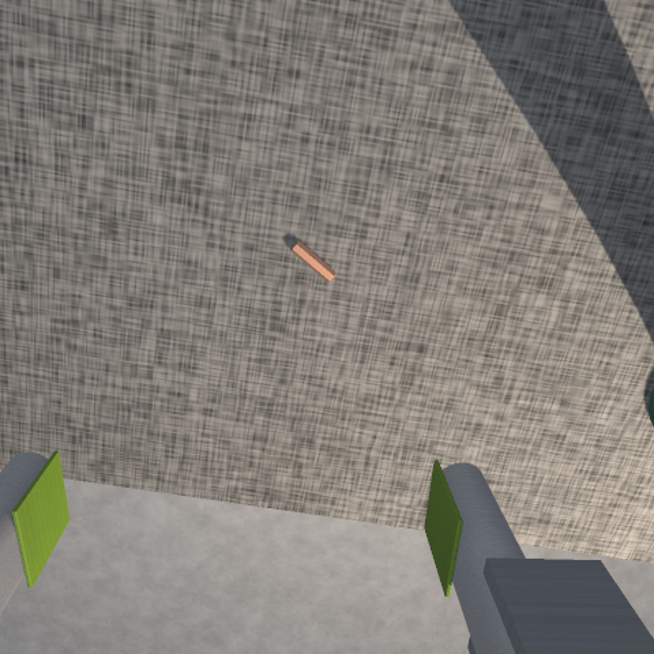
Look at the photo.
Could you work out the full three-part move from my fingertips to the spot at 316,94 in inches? right: 1.0 inches / up: 3.9 inches / forward: 10.5 inches
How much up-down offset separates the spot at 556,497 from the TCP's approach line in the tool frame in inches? down: 8.4 inches
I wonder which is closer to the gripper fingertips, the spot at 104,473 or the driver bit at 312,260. the driver bit at 312,260
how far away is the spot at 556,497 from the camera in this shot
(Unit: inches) around 17.8 inches
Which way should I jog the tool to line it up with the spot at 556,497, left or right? right
